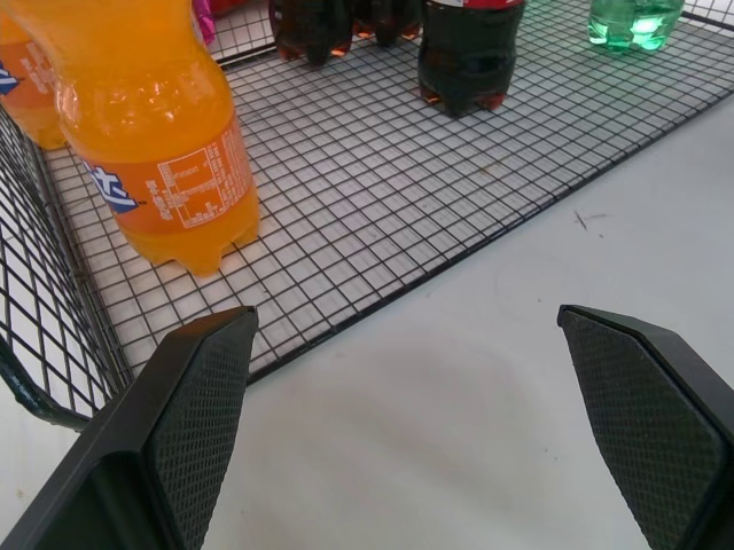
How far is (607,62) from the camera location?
33.7 centimetres

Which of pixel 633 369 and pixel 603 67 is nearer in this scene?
pixel 633 369

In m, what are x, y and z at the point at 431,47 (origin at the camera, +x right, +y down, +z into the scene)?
(0.039, -0.136, 0.265)

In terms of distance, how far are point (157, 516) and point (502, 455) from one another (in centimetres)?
12.2

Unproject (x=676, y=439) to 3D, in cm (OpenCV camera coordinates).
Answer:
(4.6, 2.4, 6.6)

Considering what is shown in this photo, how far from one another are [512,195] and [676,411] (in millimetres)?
189

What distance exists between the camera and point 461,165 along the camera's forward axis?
260 mm

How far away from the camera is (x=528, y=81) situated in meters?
0.32

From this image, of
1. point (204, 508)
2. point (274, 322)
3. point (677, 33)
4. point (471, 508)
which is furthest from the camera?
point (677, 33)

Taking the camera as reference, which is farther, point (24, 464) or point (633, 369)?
point (24, 464)

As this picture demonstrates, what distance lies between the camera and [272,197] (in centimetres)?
24.9

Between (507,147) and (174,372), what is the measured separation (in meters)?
0.25

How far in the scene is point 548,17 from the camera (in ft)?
1.31

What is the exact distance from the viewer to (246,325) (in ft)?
0.32

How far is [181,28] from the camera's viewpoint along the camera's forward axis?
0.15 m

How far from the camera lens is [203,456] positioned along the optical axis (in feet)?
0.24

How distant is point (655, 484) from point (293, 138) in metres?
0.26

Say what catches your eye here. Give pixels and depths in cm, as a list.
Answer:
- orange bottle (162,138): 16.2 cm
